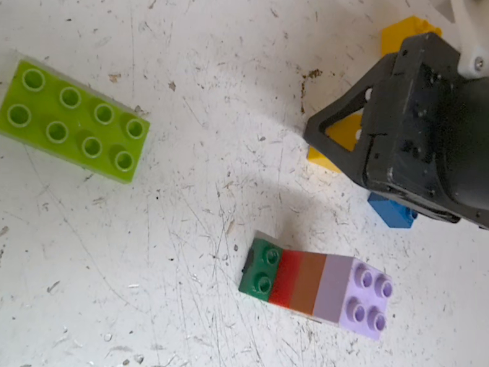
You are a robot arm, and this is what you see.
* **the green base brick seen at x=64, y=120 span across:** 3.2 cm
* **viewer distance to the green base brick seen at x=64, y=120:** 18.9 cm
